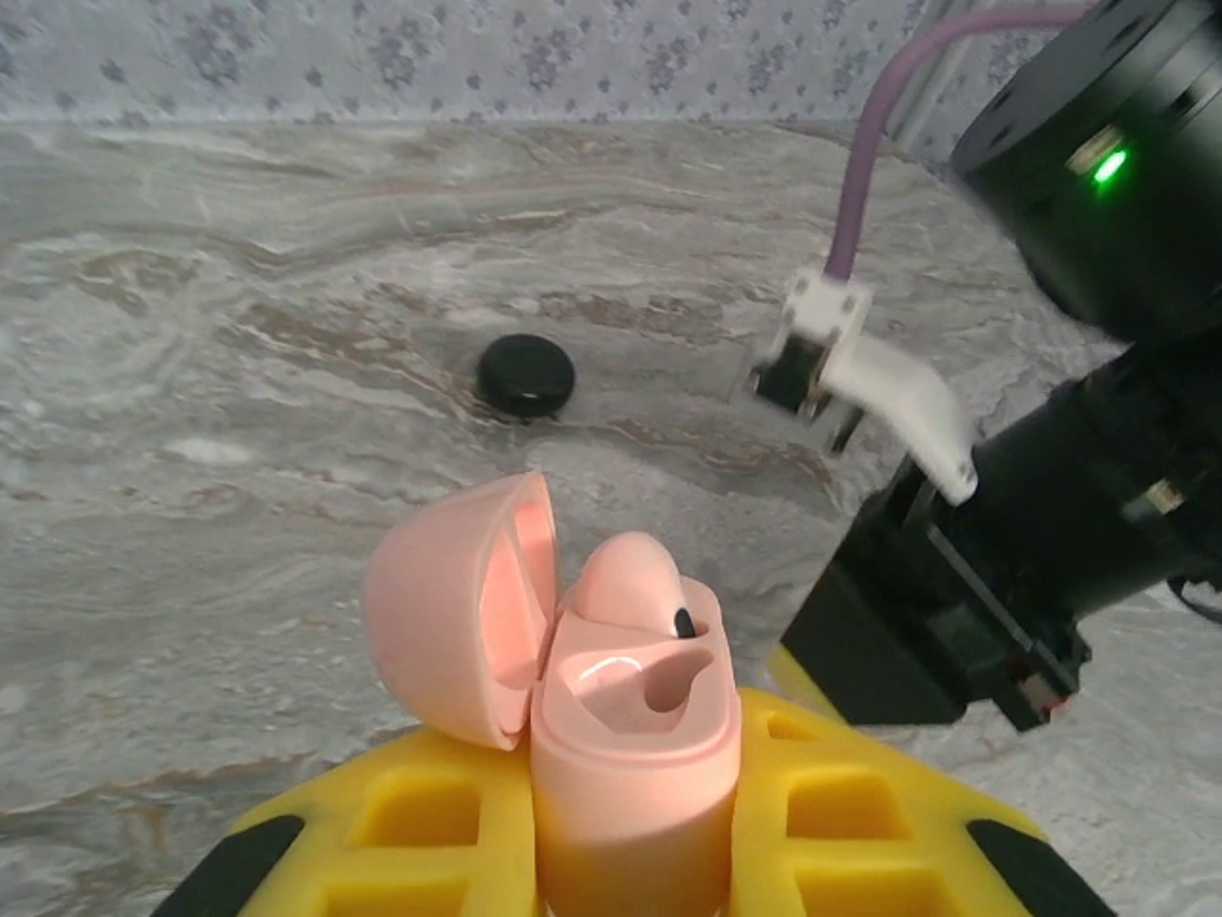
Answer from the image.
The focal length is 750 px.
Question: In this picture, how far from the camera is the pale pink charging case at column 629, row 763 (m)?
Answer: 0.063 m from the camera.

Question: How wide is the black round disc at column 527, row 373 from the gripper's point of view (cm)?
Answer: Looks like 4.8 cm.

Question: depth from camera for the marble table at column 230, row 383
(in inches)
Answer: About 13.4 in.

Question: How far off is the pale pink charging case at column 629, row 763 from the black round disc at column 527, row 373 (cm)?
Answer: About 31.9 cm, straight-line.

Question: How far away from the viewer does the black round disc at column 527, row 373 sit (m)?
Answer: 0.371 m, roughly.

